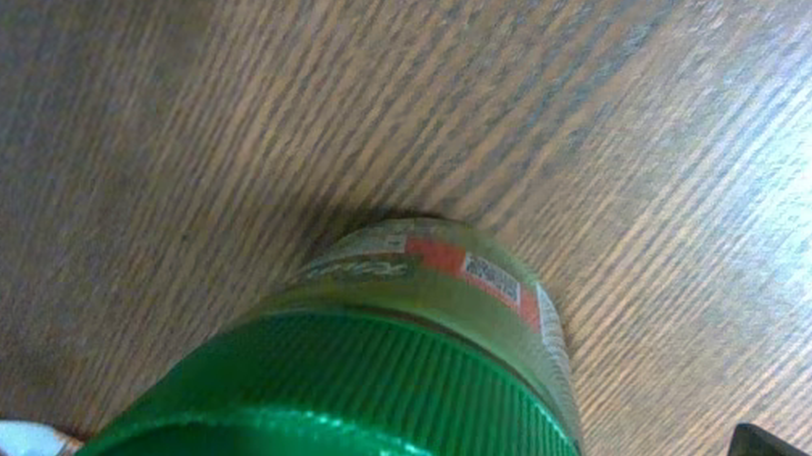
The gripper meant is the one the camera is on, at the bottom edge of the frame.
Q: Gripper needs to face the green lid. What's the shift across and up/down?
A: 0.009 m to the left, 0.040 m up
